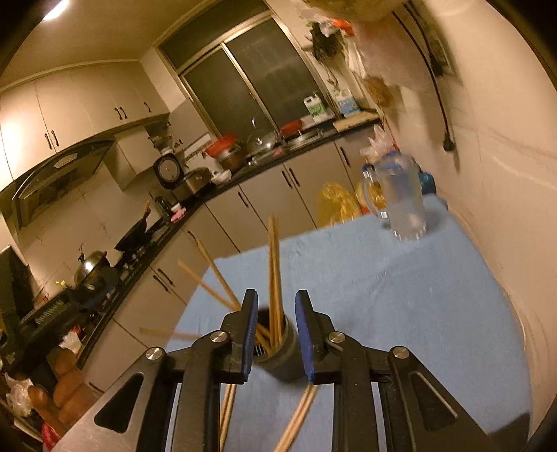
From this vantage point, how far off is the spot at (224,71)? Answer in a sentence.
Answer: The image puts the spot at (224,71) at a depth of 1.5 metres.
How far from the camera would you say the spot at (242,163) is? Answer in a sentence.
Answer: In this image, the depth of the spot at (242,163) is roughly 1.8 metres.
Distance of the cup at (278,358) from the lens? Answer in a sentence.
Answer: Judging by eye, the cup at (278,358) is 0.2 metres from the camera.
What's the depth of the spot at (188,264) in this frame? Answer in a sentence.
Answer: Judging by eye, the spot at (188,264) is 1.3 metres from the camera.
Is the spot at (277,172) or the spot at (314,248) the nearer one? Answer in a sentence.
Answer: Looking at the spot at (277,172) and the spot at (314,248), the camera sits closer to the spot at (314,248).
